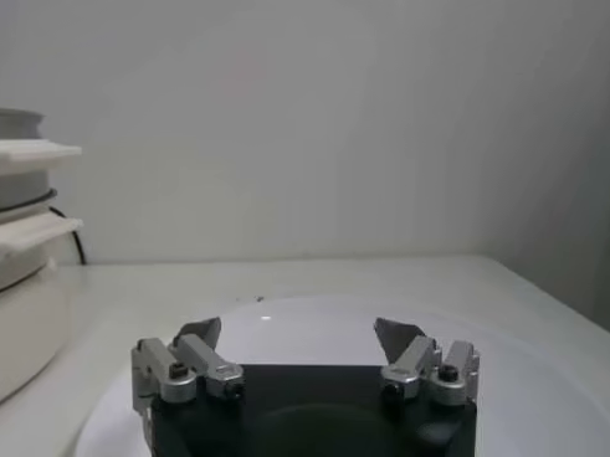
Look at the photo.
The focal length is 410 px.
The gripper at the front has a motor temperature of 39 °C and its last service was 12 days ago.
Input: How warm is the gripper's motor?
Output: The gripper's motor is at 39 °C.
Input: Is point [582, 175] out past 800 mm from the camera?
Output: No
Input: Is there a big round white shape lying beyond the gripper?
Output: Yes, there is.
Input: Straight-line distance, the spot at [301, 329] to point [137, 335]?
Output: 168 mm
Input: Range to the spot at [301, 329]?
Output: 392 mm
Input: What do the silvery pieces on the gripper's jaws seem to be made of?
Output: They seem to be made of metal.
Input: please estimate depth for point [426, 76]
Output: 575 mm
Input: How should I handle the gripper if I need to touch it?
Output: Make sure it's powered off first, and keep your fingers out from between the jaws.
